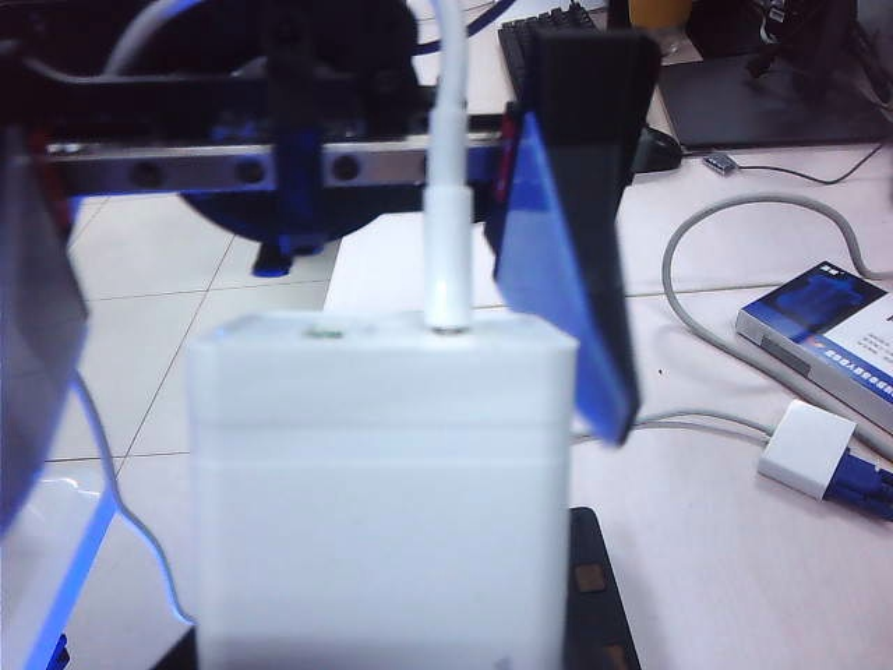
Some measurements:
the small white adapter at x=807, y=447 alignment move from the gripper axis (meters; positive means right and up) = (0.23, -0.19)
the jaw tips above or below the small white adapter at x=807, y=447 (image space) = below
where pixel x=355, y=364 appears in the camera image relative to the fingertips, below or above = above
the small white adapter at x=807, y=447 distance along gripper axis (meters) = 0.25
